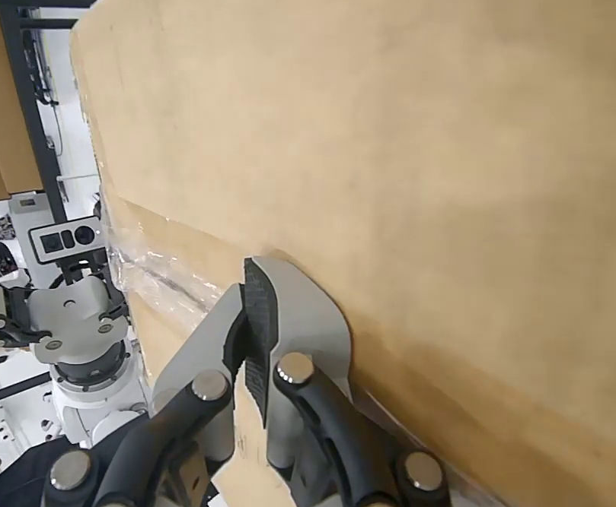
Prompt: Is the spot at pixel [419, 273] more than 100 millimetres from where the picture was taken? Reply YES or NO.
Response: NO

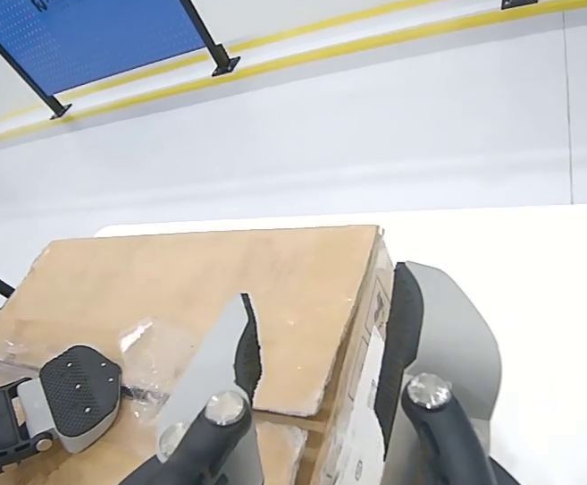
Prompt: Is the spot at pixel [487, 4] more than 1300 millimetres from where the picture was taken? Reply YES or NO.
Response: YES

